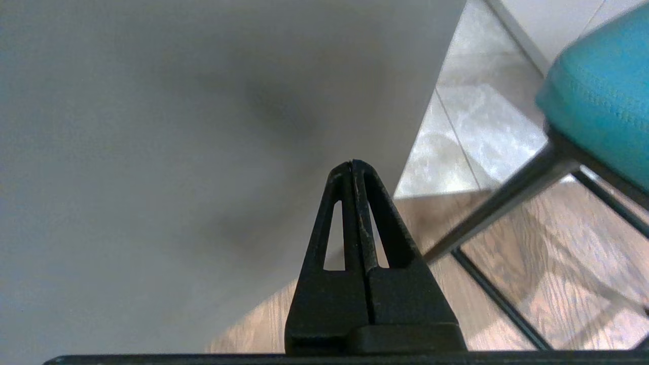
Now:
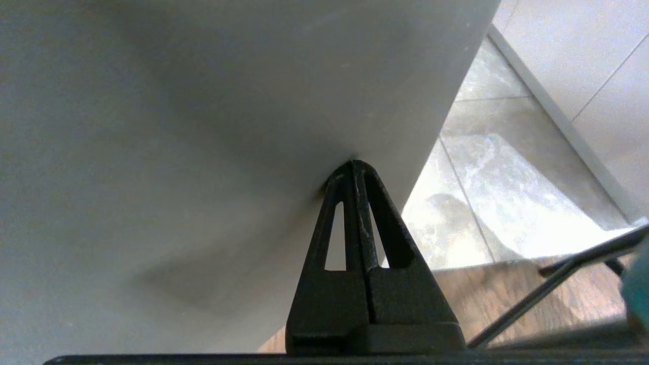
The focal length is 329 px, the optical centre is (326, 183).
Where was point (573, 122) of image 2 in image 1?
hidden
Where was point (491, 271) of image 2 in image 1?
[476, 196]
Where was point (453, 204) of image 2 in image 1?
[444, 142]
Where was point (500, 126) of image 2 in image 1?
[491, 78]
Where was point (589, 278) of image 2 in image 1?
[564, 200]
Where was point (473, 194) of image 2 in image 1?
[464, 134]
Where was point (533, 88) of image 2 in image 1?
[524, 44]
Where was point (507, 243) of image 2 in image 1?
[492, 174]
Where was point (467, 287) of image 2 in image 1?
[454, 208]
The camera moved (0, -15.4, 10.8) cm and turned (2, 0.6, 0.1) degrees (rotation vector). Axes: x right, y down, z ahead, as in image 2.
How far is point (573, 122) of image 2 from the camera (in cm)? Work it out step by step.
Match in image 1: hidden, so can't triangulate
Depth by eye ≈ 101.7 cm
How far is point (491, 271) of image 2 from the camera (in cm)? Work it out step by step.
Match in image 1: (476, 196)
Lens distortion: small
Without the rotation = (476, 196) rotated by (-2, -0.6, -0.1) degrees = (472, 207)
Parallax in y = 207 - 271 = -64 px
Pixels from centre = 207 - 183 = 24 px
Depth = (focal length * move down - pixels from centre * move ahead) / parallax = (329 * (-15.4) - 24 * 10.8) / (-64) = (-5066.6 - 259.2) / (-64) = -5325.8 / (-64) = 83.2 cm
